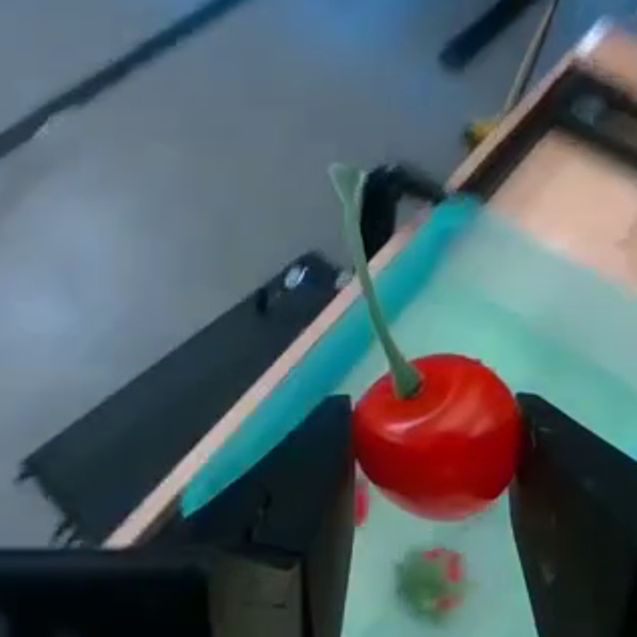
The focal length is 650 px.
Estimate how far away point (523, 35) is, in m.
2.063
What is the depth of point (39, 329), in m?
1.366
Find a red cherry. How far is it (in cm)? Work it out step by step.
Location: (433, 431)
Opposite edges: (436, 355), (436, 517)
Size in the image = 517 - 355 = 162 px
Real size ≈ 2.4 cm
Distance = focal length × real size / size in the image = 650 × 2.4 / 162 = 9.6 cm
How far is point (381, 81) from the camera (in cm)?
188.6
